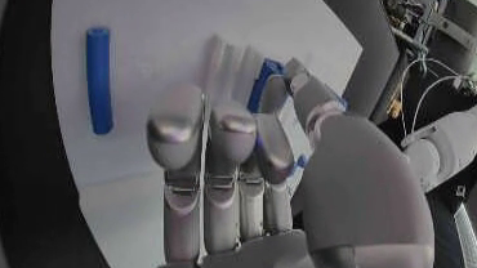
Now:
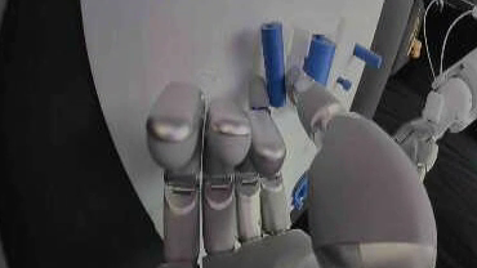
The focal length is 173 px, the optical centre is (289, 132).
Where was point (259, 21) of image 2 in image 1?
[216, 34]
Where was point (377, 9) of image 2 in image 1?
[354, 58]
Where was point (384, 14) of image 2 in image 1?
[362, 65]
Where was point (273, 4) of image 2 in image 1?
[234, 21]
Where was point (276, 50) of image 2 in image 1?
moved
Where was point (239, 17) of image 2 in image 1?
[195, 24]
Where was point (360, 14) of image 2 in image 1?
[333, 58]
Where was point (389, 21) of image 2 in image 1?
[368, 73]
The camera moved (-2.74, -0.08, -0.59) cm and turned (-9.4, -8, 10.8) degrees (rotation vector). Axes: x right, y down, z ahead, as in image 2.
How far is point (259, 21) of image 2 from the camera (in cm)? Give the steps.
Match in image 1: (216, 34)
Lens distortion: too large to triangulate
Depth ~ 11.4 cm
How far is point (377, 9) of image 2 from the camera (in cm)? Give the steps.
Match in image 1: (354, 58)
Lens distortion: too large to triangulate
Depth ~ 25.5 cm
